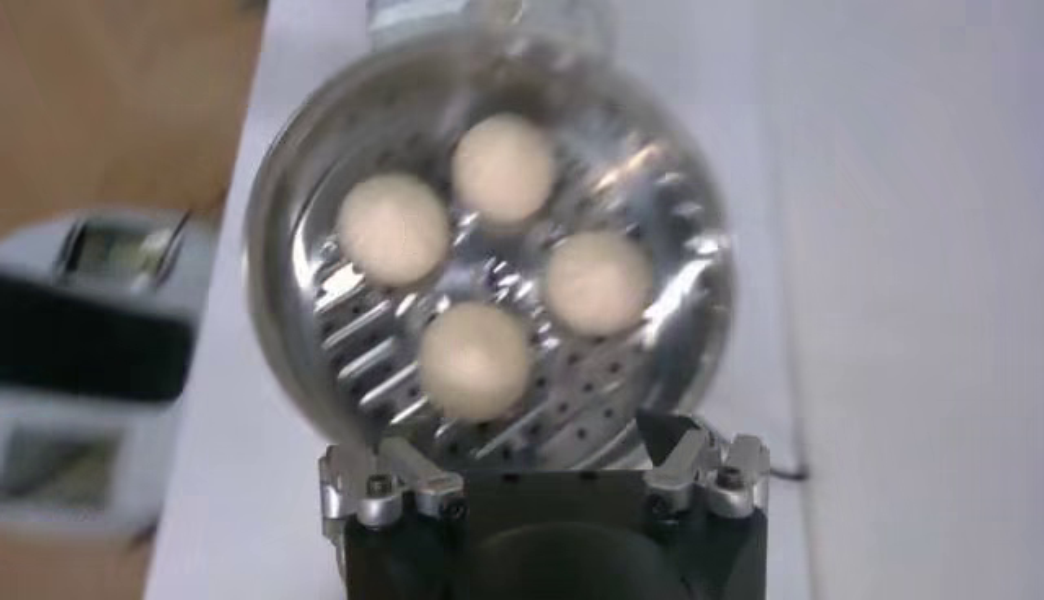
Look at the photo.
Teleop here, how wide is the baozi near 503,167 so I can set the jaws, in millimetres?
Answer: ~75 mm
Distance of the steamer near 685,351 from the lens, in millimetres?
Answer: ~353 mm
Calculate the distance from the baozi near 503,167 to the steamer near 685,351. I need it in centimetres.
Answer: ~17.6 cm
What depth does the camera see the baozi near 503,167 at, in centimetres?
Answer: ~37.4 cm
